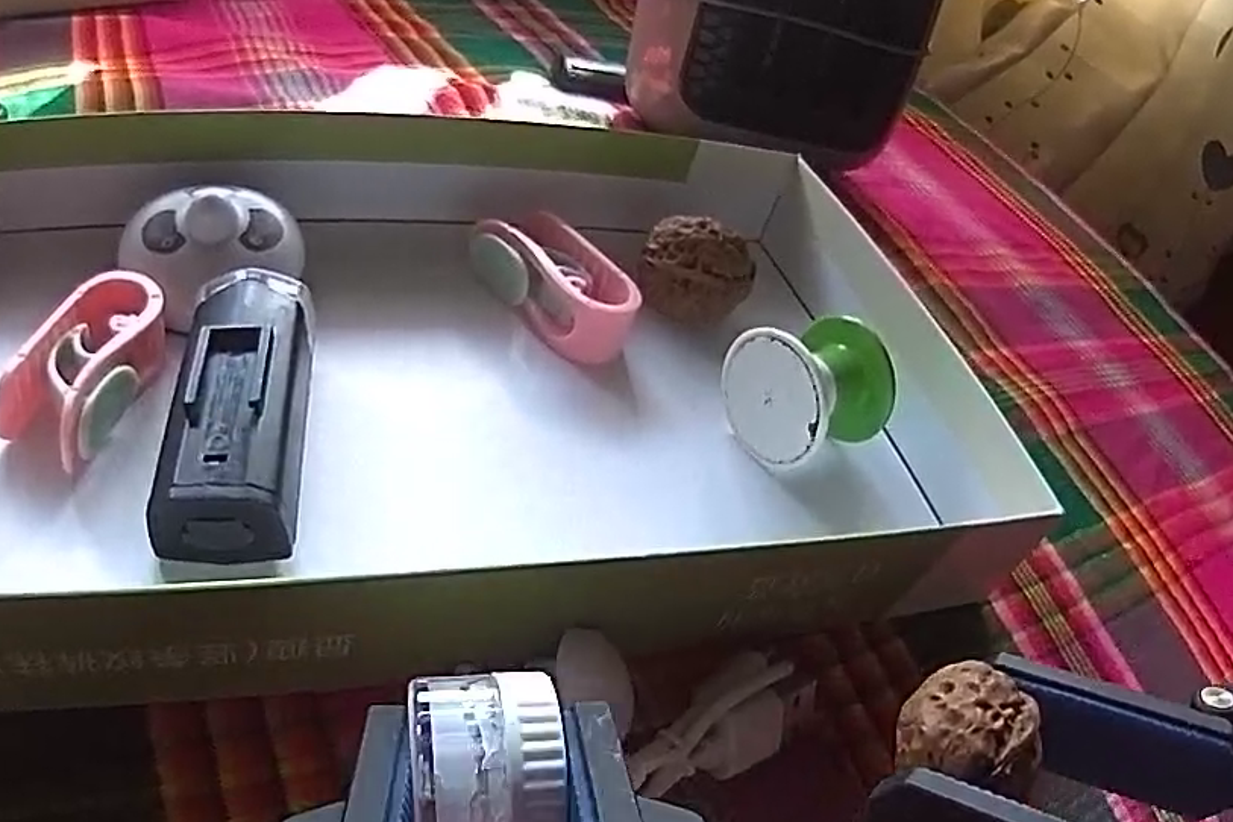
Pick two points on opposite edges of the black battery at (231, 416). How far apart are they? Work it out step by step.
Real size ≈ 2.6 cm
Opposite edges: (172, 411), (304, 423)
Size in pixels = √((304 − 172)² + (423 − 411)²) = 133 px
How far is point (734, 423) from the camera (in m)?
0.23
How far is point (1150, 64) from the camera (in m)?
0.56
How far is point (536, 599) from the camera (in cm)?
15.0
